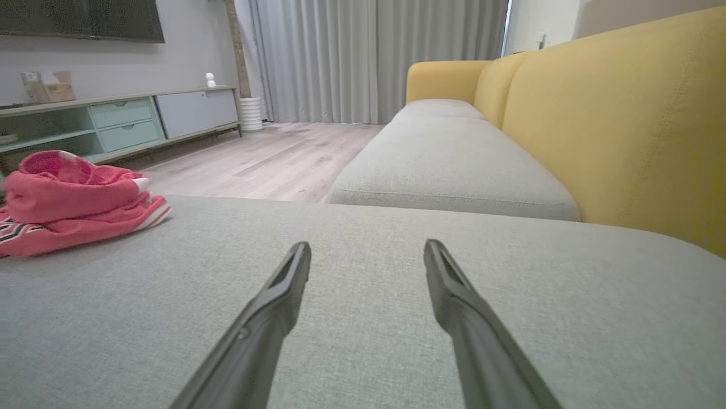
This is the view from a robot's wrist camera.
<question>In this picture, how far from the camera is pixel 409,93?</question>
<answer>267.8 centimetres.</answer>
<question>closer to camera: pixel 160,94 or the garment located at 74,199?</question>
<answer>The garment located at 74,199, by the look of it.</answer>
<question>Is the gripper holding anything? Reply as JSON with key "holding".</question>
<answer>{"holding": false}</answer>
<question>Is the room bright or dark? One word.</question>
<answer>Bright</answer>
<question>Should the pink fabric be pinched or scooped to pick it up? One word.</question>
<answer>Pinched</answer>
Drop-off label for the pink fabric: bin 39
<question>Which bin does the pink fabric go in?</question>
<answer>The pink fabric goes in bin 39.</answer>
